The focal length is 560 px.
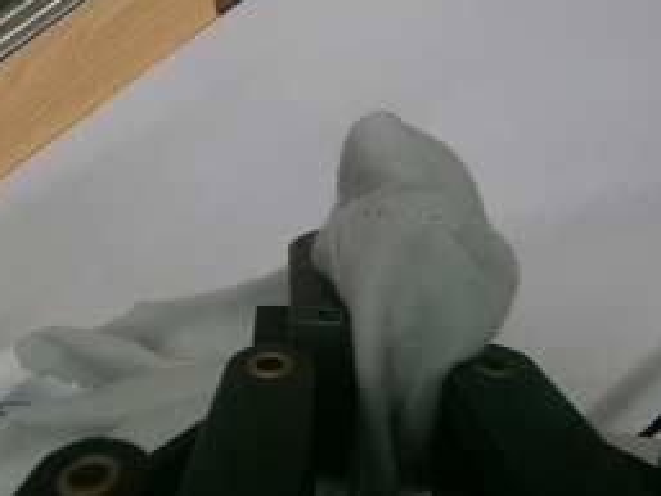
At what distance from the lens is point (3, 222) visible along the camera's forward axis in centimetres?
35.5

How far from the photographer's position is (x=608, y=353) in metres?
0.34

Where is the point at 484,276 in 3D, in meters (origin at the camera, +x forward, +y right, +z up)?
(0.083, 0.022, -0.004)

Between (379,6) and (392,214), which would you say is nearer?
(392,214)

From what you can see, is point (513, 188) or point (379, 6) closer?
point (513, 188)

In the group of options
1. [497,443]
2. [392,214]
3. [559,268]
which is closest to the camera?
[497,443]

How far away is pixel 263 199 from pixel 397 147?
0.27 metres

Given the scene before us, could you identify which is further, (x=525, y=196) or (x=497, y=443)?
(x=525, y=196)

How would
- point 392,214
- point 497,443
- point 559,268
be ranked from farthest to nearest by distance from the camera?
point 559,268, point 392,214, point 497,443

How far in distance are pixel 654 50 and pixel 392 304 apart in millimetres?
398

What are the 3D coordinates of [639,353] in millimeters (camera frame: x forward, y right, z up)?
(337, 178, -61)

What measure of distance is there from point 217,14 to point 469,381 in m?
0.41

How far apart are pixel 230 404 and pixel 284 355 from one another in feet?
0.04

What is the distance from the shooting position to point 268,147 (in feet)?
1.21

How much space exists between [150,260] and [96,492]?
309 mm

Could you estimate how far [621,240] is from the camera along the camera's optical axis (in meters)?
0.35

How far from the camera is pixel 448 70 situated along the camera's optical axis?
0.38m

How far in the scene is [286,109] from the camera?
1.234 feet

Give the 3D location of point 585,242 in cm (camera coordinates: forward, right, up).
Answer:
(35.4, 15.5, 0.3)

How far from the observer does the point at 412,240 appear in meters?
0.08

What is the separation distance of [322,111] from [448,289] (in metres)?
0.31

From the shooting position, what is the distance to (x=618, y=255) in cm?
35.2

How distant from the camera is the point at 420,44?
389 mm
